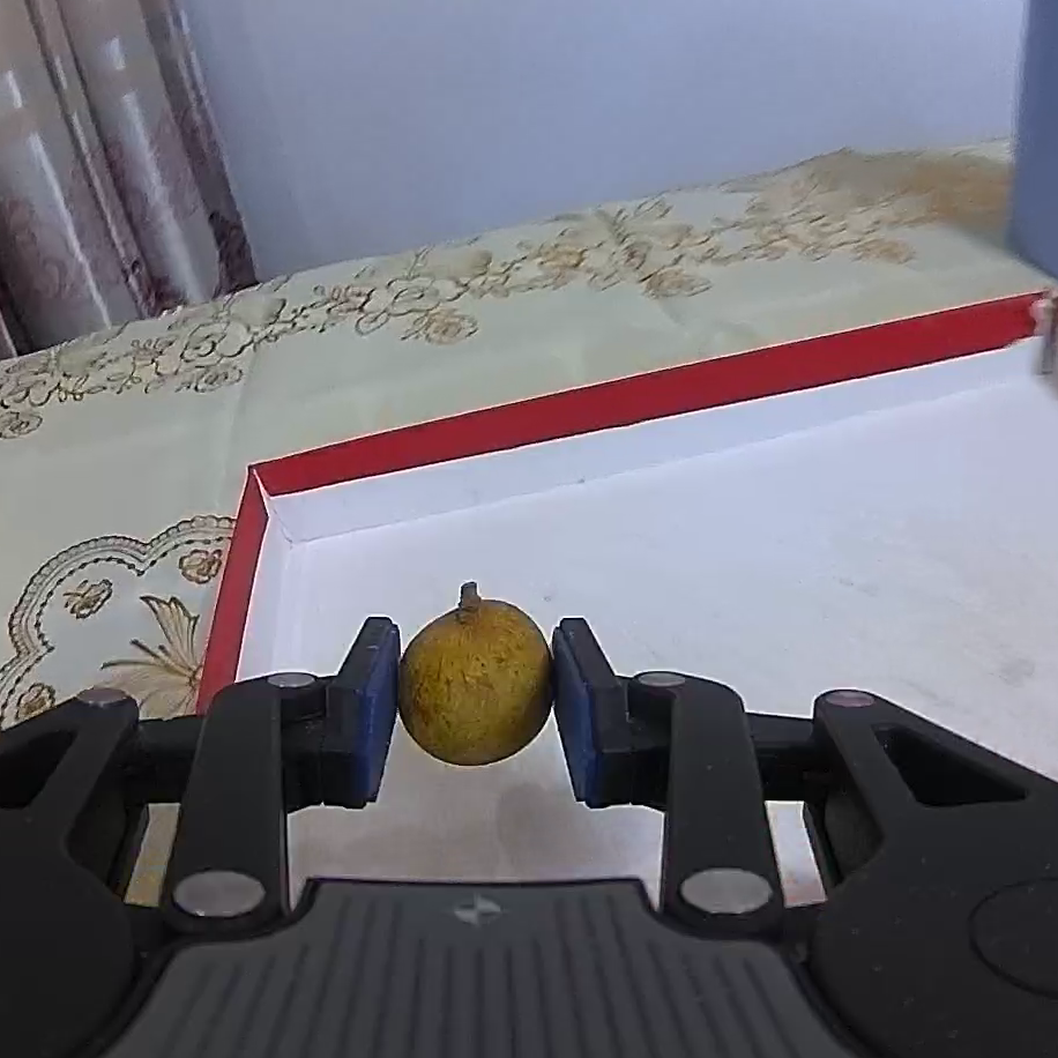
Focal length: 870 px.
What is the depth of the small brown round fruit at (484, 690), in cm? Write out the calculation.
Real span ≈ 2.5 cm
Endpoints: (422, 631), (533, 737)
Apparent span = √((533 - 422)² + (737 - 631)²) = 153 px
Depth = focal length · real span / apparent span = 870 · 2.5 / 153 = 14.2 cm
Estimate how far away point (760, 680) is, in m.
0.219
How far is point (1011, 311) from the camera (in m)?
0.292
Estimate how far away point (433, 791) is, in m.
0.211
